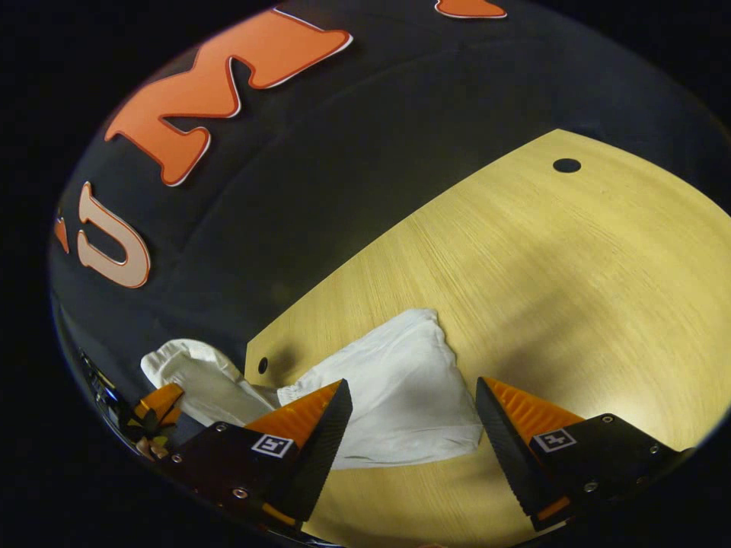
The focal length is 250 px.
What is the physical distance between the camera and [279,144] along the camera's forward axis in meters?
0.33

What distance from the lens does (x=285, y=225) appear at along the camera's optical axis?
466 millimetres

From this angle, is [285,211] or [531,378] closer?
[531,378]

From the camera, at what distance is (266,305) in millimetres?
635

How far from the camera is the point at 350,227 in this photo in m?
0.51

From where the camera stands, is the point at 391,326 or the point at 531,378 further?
the point at 391,326

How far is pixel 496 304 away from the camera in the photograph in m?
0.27

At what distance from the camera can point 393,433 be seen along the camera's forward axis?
0.678 feet

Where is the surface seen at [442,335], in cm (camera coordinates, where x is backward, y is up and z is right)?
(-27.8, -8.5, 9.1)

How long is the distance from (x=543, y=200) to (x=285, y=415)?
1.406 feet

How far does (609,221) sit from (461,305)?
258 millimetres

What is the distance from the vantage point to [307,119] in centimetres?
31.1

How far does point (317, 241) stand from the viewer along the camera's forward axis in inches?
20.55

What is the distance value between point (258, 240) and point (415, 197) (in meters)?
0.34

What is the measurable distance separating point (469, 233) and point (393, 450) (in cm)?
36.9

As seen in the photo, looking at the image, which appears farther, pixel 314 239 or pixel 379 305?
pixel 314 239

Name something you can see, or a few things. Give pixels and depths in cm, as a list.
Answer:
- worktop (564,289): 20.9 cm
- trousers (391,396): 24.4 cm

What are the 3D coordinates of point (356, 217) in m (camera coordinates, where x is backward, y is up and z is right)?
(-0.497, 0.133, -0.021)
